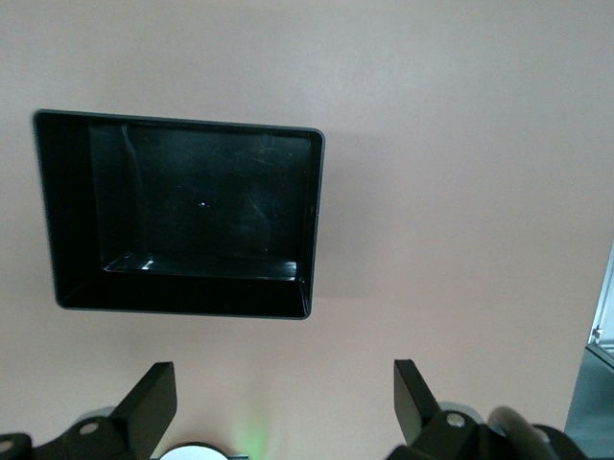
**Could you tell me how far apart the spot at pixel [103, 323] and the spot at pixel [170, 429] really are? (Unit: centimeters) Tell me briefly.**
Just about 23.2 centimetres.

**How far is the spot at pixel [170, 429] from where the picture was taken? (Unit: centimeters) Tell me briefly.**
The spot at pixel [170, 429] sits about 65.7 centimetres away.

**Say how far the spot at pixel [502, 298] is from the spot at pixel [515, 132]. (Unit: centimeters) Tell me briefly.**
roughly 26.3 centimetres

